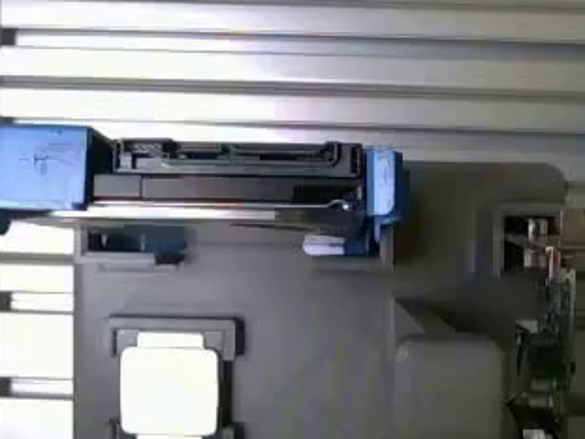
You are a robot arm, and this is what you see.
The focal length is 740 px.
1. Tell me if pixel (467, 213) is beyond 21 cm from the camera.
yes
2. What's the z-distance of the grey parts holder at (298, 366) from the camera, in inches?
12.8 in
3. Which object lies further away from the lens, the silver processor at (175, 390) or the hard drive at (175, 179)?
the silver processor
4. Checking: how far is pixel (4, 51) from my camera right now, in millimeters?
351 mm
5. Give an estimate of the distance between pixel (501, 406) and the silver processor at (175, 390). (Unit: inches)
6.6 in
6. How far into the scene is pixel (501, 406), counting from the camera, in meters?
0.186 m
